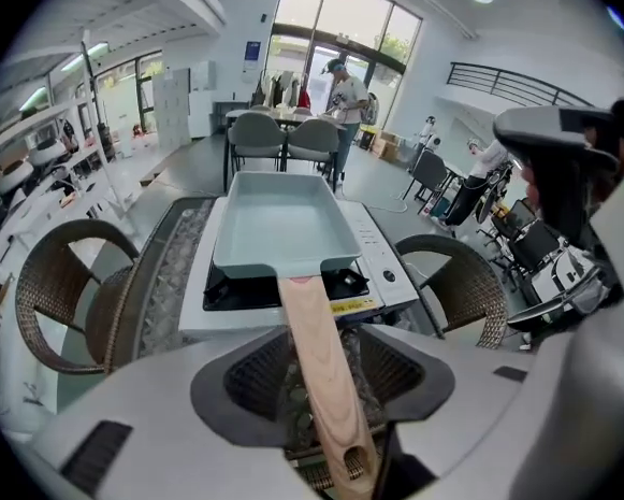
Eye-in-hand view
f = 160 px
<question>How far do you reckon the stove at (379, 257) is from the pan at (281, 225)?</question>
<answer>Roughly 7 in.</answer>
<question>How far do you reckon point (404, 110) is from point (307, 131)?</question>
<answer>Roughly 171 in.</answer>
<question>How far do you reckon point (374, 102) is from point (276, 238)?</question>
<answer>Roughly 86 in.</answer>
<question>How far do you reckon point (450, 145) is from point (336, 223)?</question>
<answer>Roughly 253 in.</answer>
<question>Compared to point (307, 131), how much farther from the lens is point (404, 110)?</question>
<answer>Roughly 80 in.</answer>
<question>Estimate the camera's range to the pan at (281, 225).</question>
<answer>Roughly 10 in.</answer>
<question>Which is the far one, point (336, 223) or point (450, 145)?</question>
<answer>Point (450, 145).</answer>
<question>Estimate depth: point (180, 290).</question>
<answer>Roughly 10 in.</answer>
